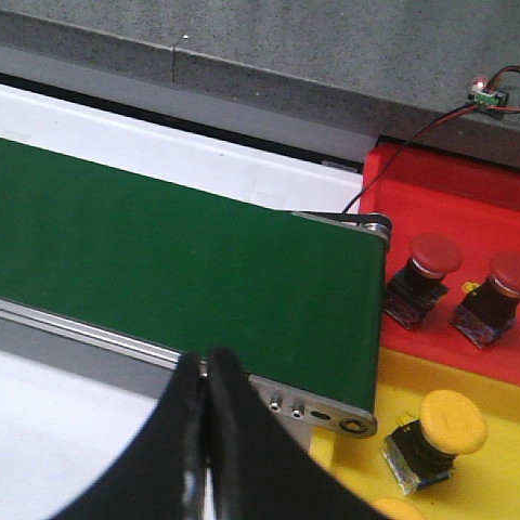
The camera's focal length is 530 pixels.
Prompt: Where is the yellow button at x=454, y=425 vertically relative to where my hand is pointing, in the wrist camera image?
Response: Down: 12.9cm.

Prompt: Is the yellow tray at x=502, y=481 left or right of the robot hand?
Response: Right.

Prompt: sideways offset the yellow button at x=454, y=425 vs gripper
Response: Right: 13.8cm.

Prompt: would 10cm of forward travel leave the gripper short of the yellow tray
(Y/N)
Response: Y.

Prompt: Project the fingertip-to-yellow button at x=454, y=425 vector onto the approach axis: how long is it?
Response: 15.1cm.

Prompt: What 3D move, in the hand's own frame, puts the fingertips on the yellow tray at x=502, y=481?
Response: Right: 19.6cm, then down: 20.0cm, then forward: 18.4cm.

